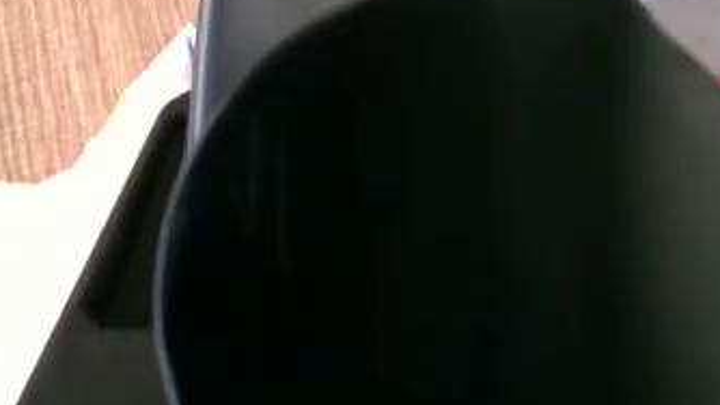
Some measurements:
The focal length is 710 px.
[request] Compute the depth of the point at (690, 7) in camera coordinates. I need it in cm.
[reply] approx. 19.6 cm
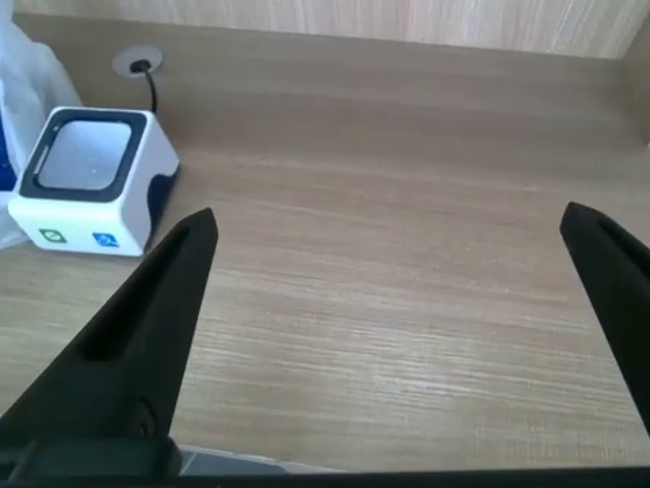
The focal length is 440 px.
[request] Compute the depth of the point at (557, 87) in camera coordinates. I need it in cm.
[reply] approx. 48.8 cm
